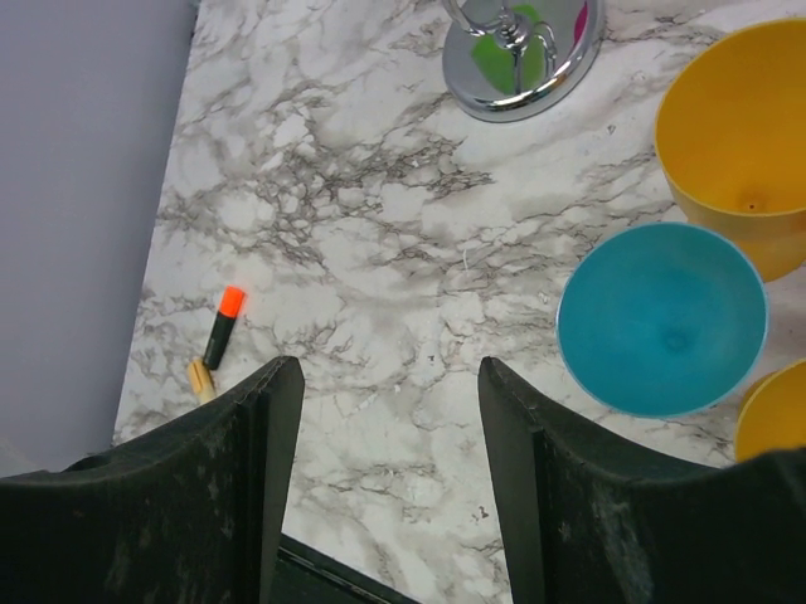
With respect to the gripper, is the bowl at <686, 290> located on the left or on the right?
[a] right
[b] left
[a]
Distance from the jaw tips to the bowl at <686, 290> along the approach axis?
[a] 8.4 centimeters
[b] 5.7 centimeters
[a]
